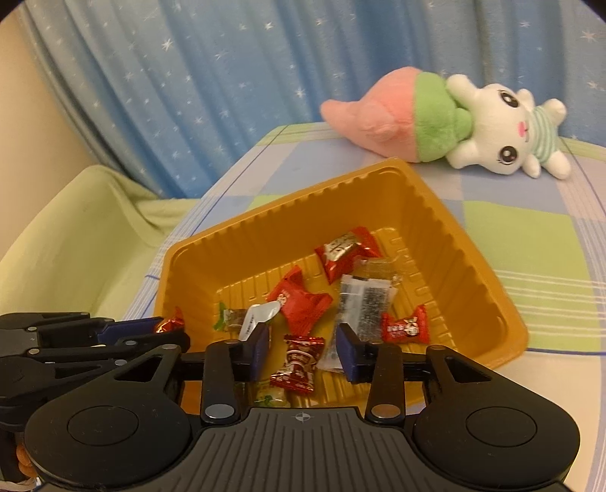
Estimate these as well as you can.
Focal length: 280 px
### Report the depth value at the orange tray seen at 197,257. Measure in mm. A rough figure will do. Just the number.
298

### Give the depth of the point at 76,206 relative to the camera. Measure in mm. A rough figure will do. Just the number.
866

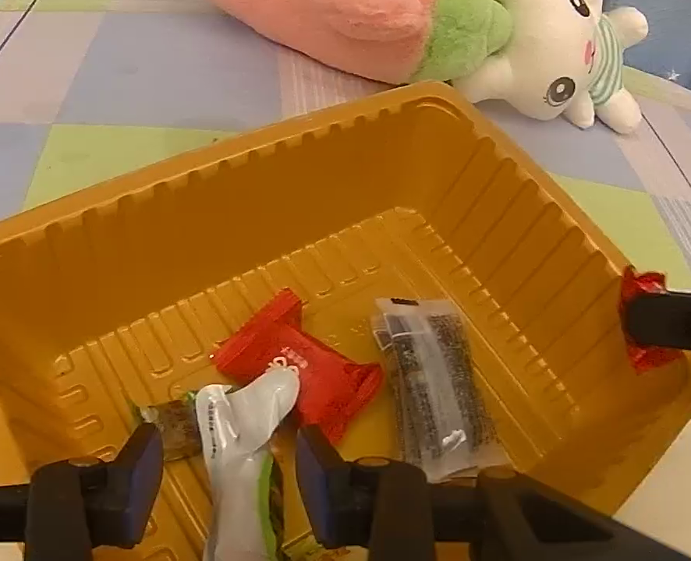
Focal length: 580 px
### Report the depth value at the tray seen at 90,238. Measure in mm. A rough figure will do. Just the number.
215

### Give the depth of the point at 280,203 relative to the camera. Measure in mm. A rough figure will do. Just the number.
274

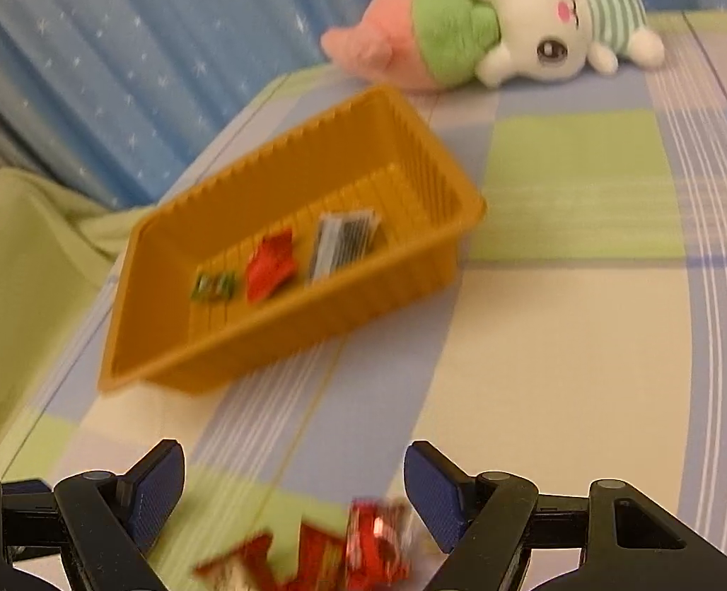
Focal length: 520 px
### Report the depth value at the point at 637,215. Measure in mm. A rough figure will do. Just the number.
319

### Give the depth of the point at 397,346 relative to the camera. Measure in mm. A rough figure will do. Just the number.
333

